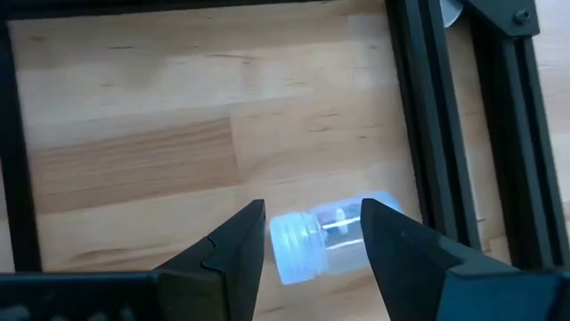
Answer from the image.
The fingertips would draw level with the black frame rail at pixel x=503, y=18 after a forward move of 8 centimetres.
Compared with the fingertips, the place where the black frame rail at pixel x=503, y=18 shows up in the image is higher.
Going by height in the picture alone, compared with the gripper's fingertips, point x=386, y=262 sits lower.
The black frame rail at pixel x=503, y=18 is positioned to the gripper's right.
